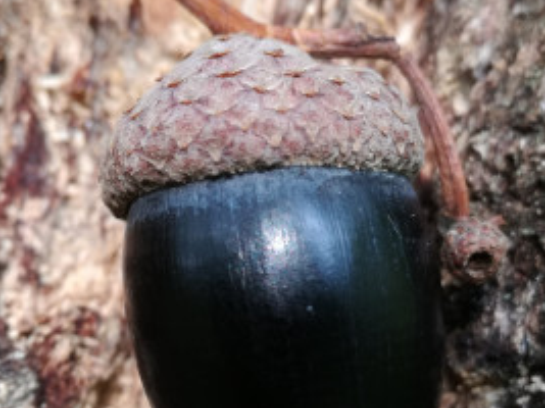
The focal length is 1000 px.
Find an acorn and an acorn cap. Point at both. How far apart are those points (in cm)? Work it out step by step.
Acorn: pixel (282, 284), depth ≈ 5.5 cm
Acorn cap: pixel (256, 121), depth ≈ 5.7 cm
Offset in the image plane ≈ 1.0 cm
Depth offset = 5.7 - 5.5 = 0.2 cm
Total distance = √(offset in the image plane² + depth offset²) = √(1.0² + 0.2²) = 1.0 cm
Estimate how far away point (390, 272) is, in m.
0.057
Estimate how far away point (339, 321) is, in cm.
5.5
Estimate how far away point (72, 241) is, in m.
0.072
